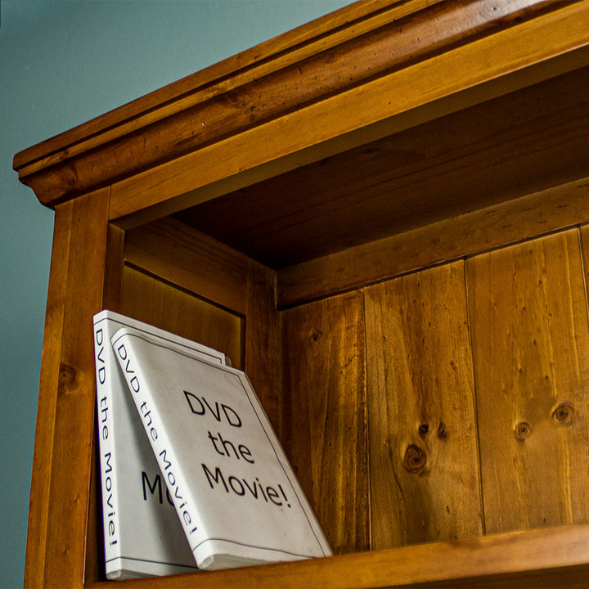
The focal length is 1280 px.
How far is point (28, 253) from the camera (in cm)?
116.3
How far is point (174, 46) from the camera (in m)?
1.171
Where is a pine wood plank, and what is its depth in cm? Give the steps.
Pixel: (421, 409)
Opposite edges: (419, 274), (424, 541)
Span in pixels = √((424 - 419)² + (541 - 274)²) = 267 px
Real span ≈ 23.0 cm
Depth = focal length · real span / span in pixels = 1280 · 23.0 / 267 = 110.3 cm
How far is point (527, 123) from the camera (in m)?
1.023
